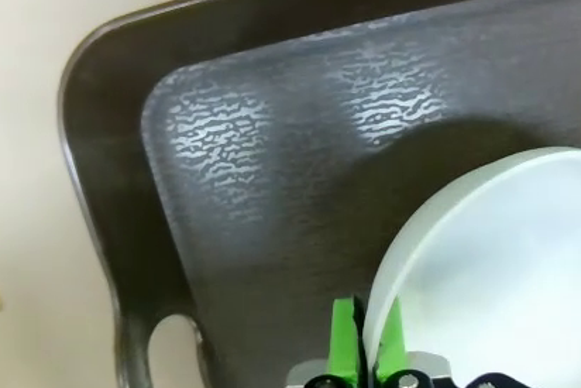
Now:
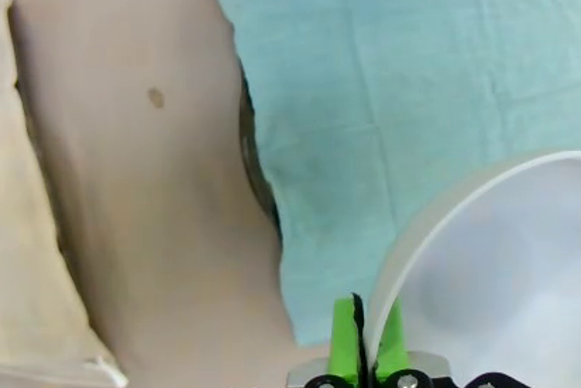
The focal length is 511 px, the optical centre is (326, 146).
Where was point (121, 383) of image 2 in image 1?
out of view
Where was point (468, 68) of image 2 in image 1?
out of view
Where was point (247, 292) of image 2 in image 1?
out of view
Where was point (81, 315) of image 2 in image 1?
out of view
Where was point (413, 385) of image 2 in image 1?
on the gripper
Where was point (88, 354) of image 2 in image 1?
out of view
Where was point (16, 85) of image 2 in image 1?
out of view
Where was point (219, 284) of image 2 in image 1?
out of view
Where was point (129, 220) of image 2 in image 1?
out of view
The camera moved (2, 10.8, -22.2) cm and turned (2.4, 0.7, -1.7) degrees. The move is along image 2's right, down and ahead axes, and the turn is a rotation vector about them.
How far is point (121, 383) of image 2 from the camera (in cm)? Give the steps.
In image 1: out of view, so can't triangulate
Depth by eye ≈ 41.2 cm
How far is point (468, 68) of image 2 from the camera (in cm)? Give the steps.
In image 1: out of view, so can't triangulate
Depth by eye ≈ 41.7 cm
